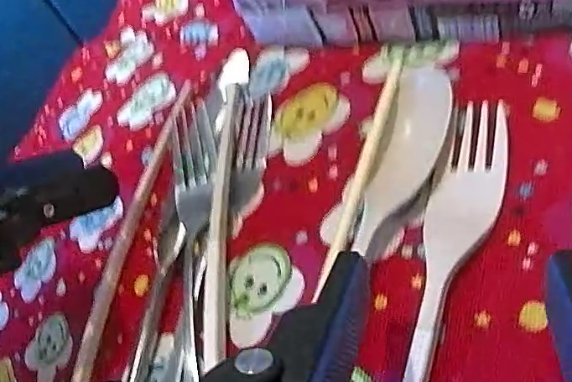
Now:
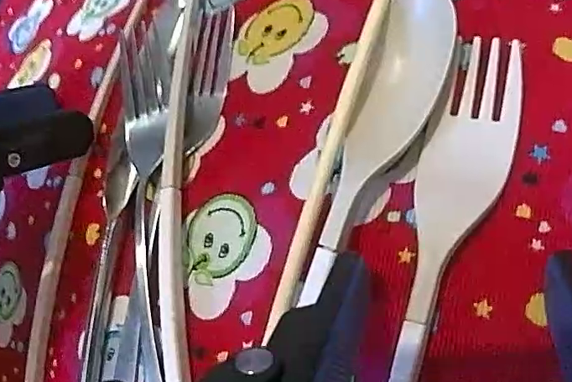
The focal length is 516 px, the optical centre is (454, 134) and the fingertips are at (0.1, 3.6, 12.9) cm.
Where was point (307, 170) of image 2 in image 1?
[334, 220]
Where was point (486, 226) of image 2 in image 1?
[483, 251]
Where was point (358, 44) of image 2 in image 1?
[374, 118]
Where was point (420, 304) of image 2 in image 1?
[428, 318]
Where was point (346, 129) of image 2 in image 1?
[365, 185]
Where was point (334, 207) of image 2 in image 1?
[355, 246]
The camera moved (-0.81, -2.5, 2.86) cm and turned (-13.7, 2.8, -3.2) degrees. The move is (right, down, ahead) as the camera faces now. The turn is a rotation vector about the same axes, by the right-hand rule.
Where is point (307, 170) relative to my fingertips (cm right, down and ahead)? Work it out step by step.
In image 1: (334, 220)
Lens distortion: small
Corrected for the turn = (334, 220) rotated by (13.7, -2.8, 3.2) degrees = (307, 89)
Disparity in y = 89 - 170 = -81 px
Pixels from centre = 89 - 134 = -45 px
Depth = (focal length * move down - pixels from centre * move ahead) / disparity = (516 * (-2.5) - (-45) * 2.86) / (-81) = (-1290 - (-128.7)) / (-81) = -1161.3 / (-81) = 14.3 cm
Right of the camera = (x - centre x) * depth / focal length = (307 - 454) * 14.3 / 516 = -4.1 cm
Down from the camera = (y - centre y) * depth / focal length = (170 - 134) * 14.3 / 516 = 1.0 cm
From the fingertips = (right, down, depth) - fingertips = (-4.1, 1.0, 14.3) - (0.1, 3.6, 12.9) = (-4.2, -2.6, 1.4) cm
If I closed now, would that point be between the fingertips? no
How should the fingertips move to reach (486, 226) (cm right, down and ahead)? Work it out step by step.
In image 1: (483, 251)
Lens distortion: small
Corrected for the turn = (483, 251) rotated by (13.7, -2.8, 3.2) degrees = (454, 126)
Disparity in y = 126 - 226 = -100 px
Pixels from centre = 126 - 134 = -8 px
Depth = (focal length * move down - pixels from centre * move ahead) / disparity = (516 * (-2.5) - (-8) * 2.86) / (-100) = (-1290 - (-22.88)) / (-100) = -1267.12 / (-100) = 12.7 cm
Right of the camera = (x - centre x) * depth / focal length = (486 - 454) * 12.7 / 516 = 0.8 cm
Down from the camera = (y - centre y) * depth / focal length = (226 - 134) * 12.7 / 516 = 2.3 cm
From the fingertips = (right, down, depth) - fingertips = (0.8, 2.3, 12.7) - (0.1, 3.6, 12.9) = (0.7, -1.3, -0.2) cm
If I closed now, would that point be between the fingertips? maybe
